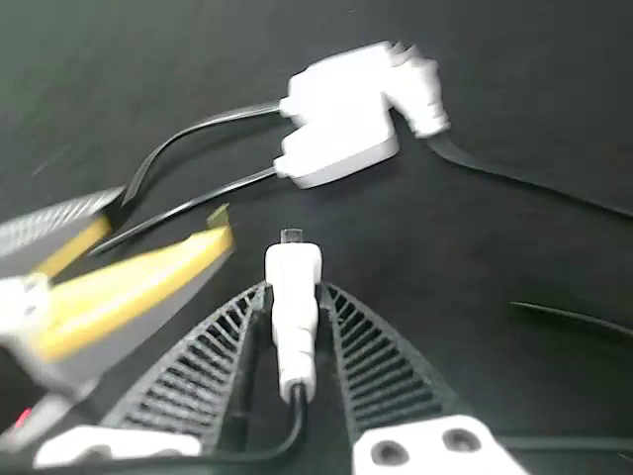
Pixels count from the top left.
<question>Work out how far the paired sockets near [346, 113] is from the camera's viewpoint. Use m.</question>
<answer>The z-distance from the camera to the paired sockets near [346, 113] is 0.229 m.</answer>
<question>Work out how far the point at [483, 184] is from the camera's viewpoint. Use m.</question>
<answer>The z-distance from the camera to the point at [483, 184] is 0.216 m.</answer>
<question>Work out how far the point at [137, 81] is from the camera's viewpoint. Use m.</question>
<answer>The z-distance from the camera to the point at [137, 81] is 0.323 m.</answer>
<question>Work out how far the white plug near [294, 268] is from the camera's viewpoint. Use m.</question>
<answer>The z-distance from the camera to the white plug near [294, 268] is 0.131 m.</answer>
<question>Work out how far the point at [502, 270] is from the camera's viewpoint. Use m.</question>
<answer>The z-distance from the camera to the point at [502, 270] is 0.201 m.</answer>
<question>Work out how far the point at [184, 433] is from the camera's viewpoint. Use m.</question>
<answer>The z-distance from the camera to the point at [184, 433] is 0.079 m.</answer>
